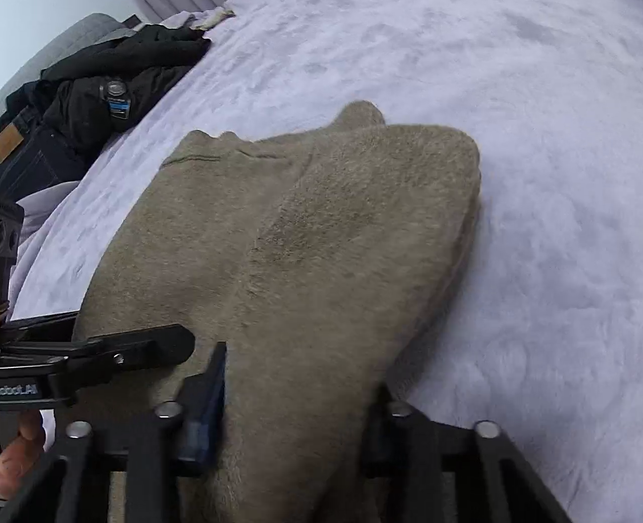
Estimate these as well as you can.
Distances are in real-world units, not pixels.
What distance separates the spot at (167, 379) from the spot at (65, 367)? The distance from the spot at (167, 379) to the spot at (65, 367) is 0.052 m.
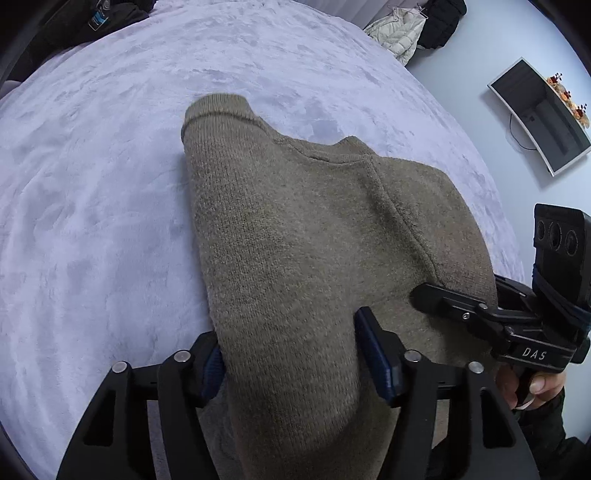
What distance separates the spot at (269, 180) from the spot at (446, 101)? The distance from the spot at (269, 180) to the spot at (446, 101) is 1.888 m.
